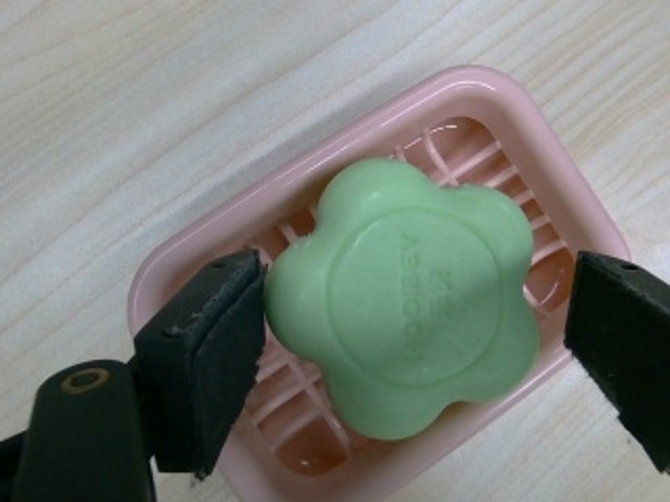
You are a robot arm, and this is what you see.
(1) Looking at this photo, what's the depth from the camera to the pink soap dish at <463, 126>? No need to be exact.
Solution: 14 cm.
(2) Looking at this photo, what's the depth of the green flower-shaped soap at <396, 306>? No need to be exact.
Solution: 10 cm.
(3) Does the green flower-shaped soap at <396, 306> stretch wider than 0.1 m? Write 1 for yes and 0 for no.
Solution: 0
